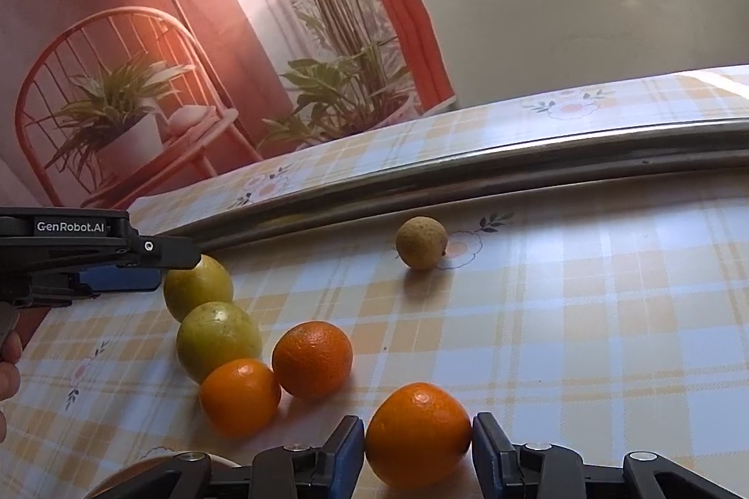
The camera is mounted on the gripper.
Viewed from the camera, which direction does the orange at x=420, y=433 move if it trades places with the yellow fruit at x=216, y=335: left or right?
=> left
After mirroring the image horizontally, which of the two has the larger x coordinate, the orange at x=420, y=433 or the yellow fruit at x=216, y=335?
=> the yellow fruit
Does the yellow fruit at x=216, y=335 fall short of being as close to the camera as the orange at x=420, y=433?
=> yes
If this scene were split into depth-ordered layers for compositing, would the layer for the orange at x=420, y=433 sit below the layer for the yellow fruit at x=216, y=335?
=> no
Rotating the picture 90 degrees counterclockwise, which would sit farther left, the yellow fruit at x=216, y=335 or the small brown fruit at x=424, y=236?
=> the small brown fruit
